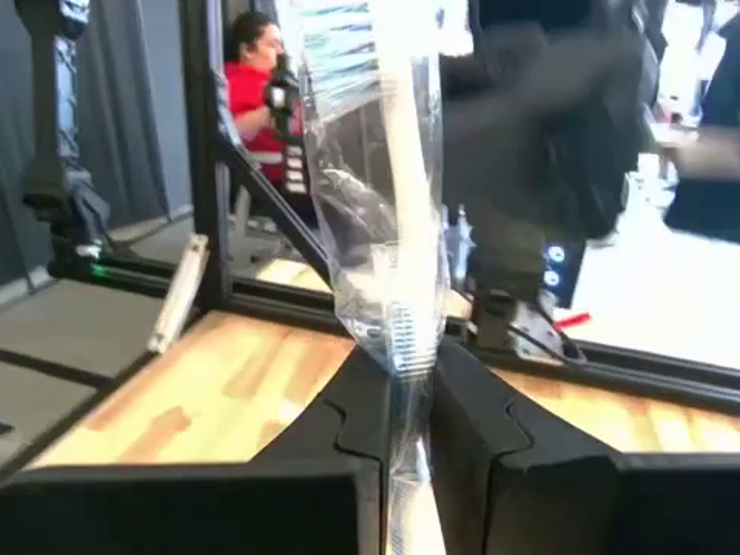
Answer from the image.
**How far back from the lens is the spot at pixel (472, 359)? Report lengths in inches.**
4 inches

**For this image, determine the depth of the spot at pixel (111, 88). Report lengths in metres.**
2.76 metres

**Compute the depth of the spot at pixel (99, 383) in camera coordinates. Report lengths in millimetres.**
524 millimetres

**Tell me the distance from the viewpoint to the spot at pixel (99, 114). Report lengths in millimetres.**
2718 millimetres

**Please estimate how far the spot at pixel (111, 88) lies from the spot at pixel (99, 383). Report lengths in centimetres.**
277 centimetres

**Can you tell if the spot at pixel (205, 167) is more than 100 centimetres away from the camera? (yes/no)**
no

